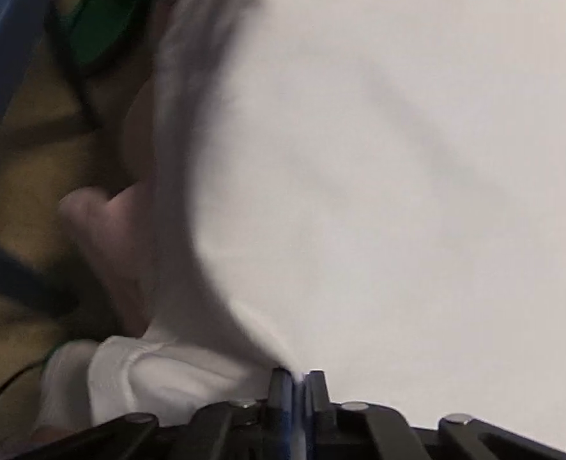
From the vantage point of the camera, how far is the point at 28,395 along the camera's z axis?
21.00 inches

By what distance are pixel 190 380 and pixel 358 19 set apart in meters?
0.179

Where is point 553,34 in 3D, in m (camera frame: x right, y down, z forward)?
(0.177, -0.135, 0.264)

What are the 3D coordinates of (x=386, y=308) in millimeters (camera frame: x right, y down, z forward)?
(44, 33, 199)

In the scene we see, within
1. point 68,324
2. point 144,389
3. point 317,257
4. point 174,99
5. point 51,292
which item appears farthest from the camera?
point 68,324

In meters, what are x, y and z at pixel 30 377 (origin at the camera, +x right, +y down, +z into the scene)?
(-0.330, 0.183, 0.538)

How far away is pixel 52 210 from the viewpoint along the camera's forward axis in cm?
58.9

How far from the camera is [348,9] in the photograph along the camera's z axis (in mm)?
215

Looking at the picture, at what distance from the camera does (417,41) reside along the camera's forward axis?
0.222 meters

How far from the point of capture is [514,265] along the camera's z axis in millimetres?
219

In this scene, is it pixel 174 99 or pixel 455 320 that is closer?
pixel 455 320

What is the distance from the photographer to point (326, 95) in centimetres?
20.4

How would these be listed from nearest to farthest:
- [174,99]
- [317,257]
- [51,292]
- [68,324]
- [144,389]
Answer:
[144,389], [317,257], [174,99], [51,292], [68,324]

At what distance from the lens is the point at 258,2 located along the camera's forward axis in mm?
210

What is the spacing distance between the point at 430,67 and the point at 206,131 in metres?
0.113

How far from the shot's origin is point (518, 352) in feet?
0.696

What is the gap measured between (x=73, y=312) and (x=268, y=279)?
479mm

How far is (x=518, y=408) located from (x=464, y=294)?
2.68 inches

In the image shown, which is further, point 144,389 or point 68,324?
point 68,324

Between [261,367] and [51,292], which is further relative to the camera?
[51,292]

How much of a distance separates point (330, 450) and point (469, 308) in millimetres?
144

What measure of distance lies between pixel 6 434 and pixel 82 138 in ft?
1.365

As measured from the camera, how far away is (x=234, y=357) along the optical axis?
0.589ft
